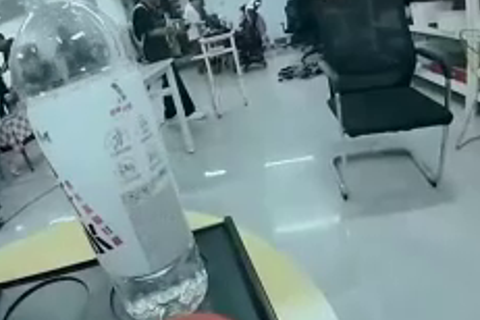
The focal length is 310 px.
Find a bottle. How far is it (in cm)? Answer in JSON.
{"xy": [94, 121], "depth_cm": 13.8}
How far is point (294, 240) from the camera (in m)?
1.38
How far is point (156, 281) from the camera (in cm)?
18.2
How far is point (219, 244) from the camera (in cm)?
25.0
